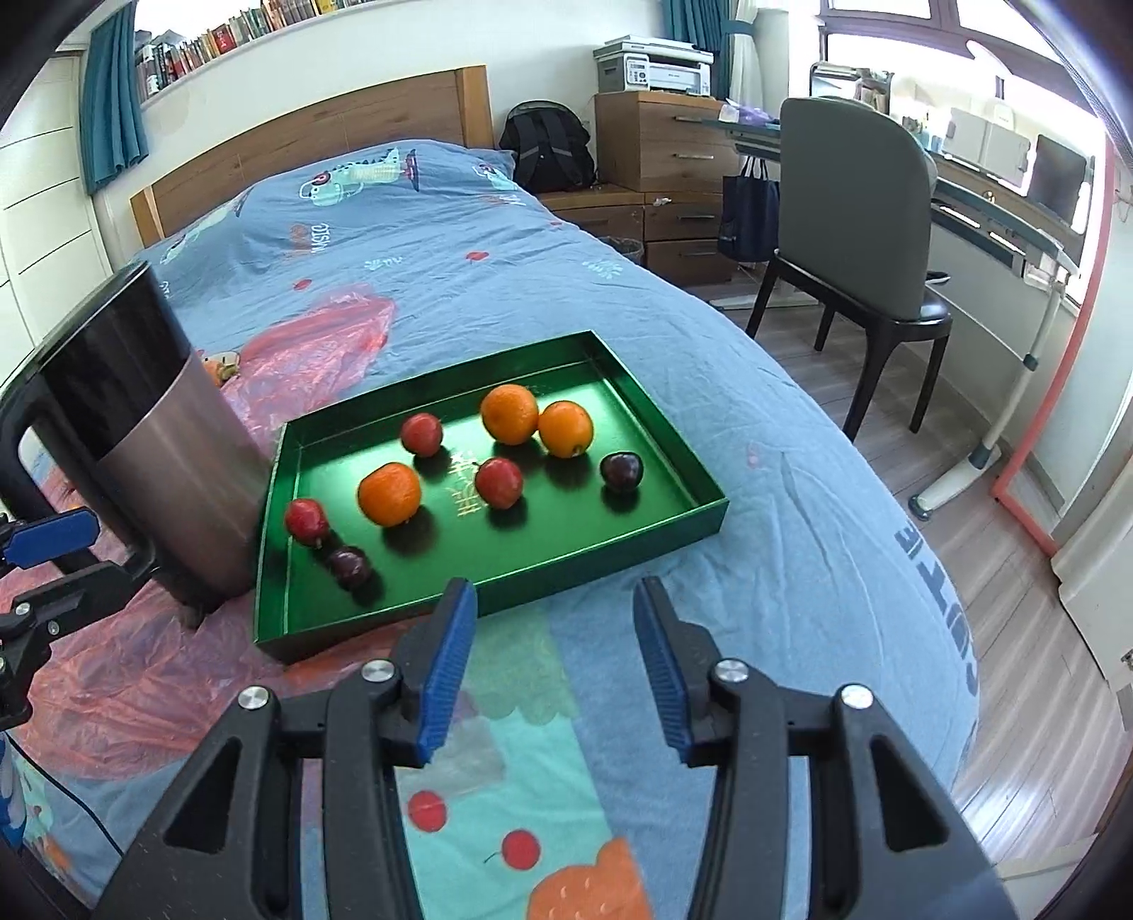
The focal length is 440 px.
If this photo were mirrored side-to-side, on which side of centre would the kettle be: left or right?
Right
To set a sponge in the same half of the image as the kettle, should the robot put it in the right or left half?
Left
